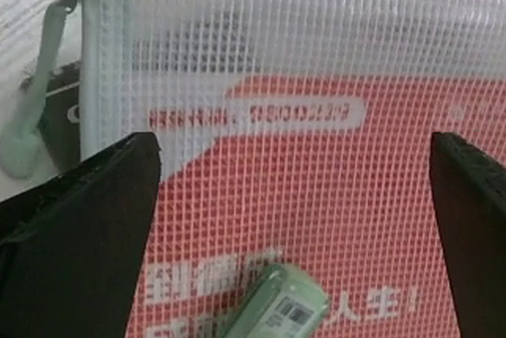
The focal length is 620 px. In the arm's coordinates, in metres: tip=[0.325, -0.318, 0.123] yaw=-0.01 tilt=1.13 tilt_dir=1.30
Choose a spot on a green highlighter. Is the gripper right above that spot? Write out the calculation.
Green highlighter: at (283, 308)
Spot straight below the gripper: (223, 153)
Gap right in the image ≈ 0.024 m
Gap up in the image ≈ -0.049 m
Image right, in the arm's axes = (cos(yaw), sin(yaw)) = (cos(-0.01), sin(-0.01)) = (1.000, -0.010)
Image up, in the arm's axes = (-sin(yaw), cos(yaw)) = (0.010, 1.000)
Move = gap right · image right + gap up · image up = 0.024 · (1.000, -0.010) + (-0.049) · (0.010, 1.000) = (0.024, -0.049) m
Target = tip + move = (0.325, -0.318) + (0.024, -0.049) = (0.349, -0.367) m
Length of the move = √(0.024² + (-0.049)²) = 0.055 m
Lined up (within 0.02 m)? 0.055 ≥ 0.02, so no
